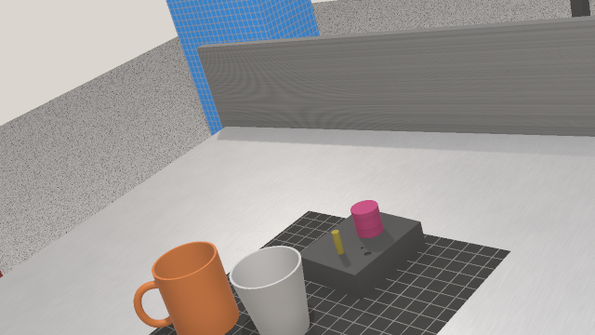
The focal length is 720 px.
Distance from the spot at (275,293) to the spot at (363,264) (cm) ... 13.6 centimeters
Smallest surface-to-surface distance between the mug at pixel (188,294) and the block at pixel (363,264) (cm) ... 9.6 centimeters
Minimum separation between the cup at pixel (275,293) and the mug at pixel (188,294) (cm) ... 2.9 centimeters
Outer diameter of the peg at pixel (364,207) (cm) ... 3.7 centimeters
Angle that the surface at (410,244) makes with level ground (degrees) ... 90°
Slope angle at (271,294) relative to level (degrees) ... 82°
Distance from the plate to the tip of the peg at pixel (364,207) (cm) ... 3.7 centimeters
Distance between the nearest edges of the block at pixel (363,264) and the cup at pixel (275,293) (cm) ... 5.0 centimeters
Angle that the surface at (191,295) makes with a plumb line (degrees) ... 0°
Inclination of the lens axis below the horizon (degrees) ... 23°
